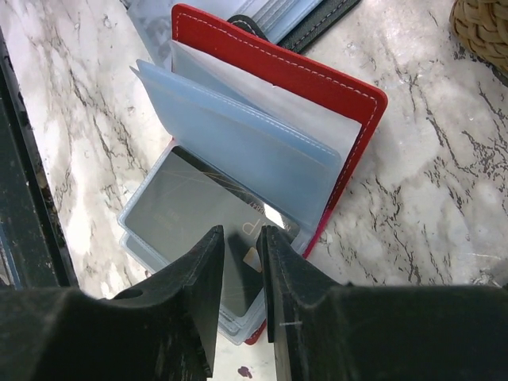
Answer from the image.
<question>Should the end effector go left or right so it's aligned with the red card holder seen at <346, 95>?</question>
<answer>right</answer>
<question>How much left-right adjustment before the fingers are lined up with the dark grey credit card seen at <189, 198>? In inches, please. Number only. Count right as positive.</question>
<answer>-1.2</answer>
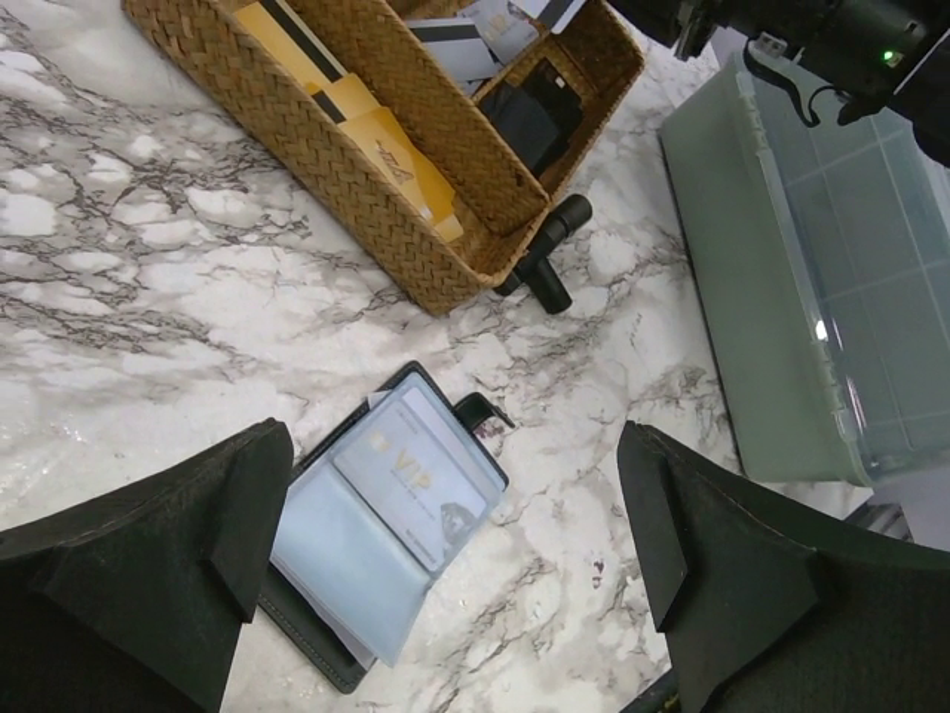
<question>Should the end effector go left or right so it's aligned with the pale grey credit card seen at <420, 490>?</question>
<answer>left</answer>
<question>How much left-right adjustment before the fingers are lined up with the card holder seen at <285, 605>? In inches, please. Number only. Positive means right.</question>
<answer>-3.5</answer>
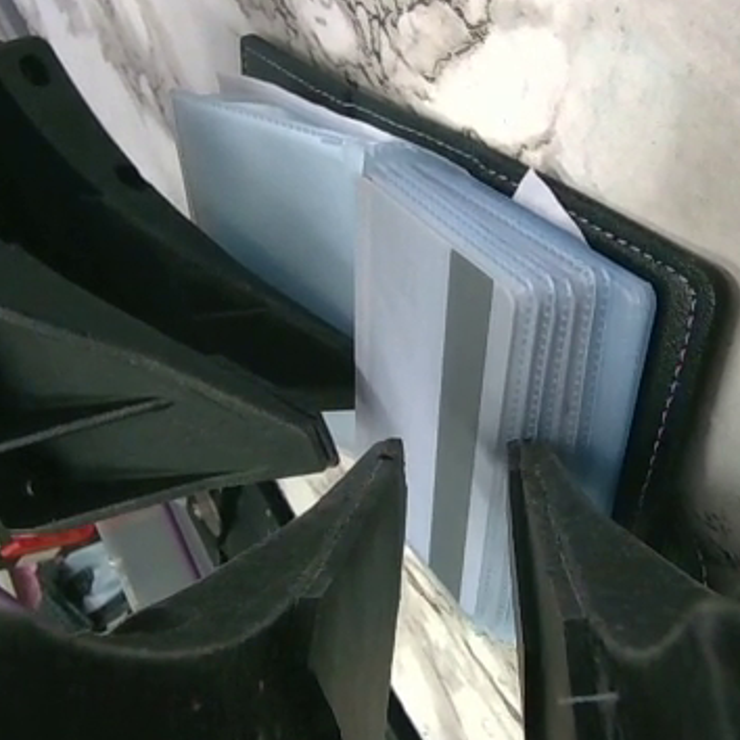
<question>Should the end effector go left or right so it's aligned with the card holder seen at <692, 291>?</question>
<answer>right</answer>
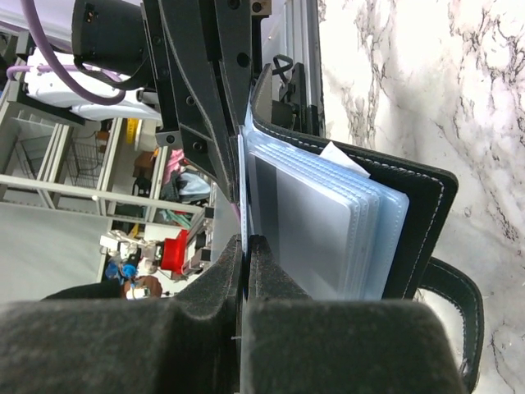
<question>Should the end effector go left or right so it's aligned with the card holder seen at <431, 188>?</question>
<answer>right</answer>
